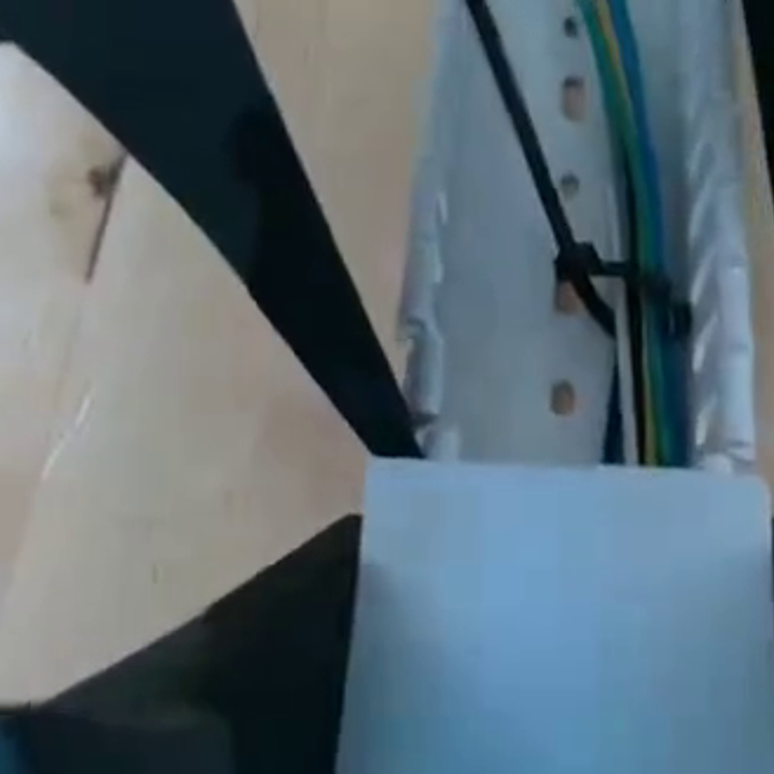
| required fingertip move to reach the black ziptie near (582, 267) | 10 mm right; 31 mm up; 64 mm forward |
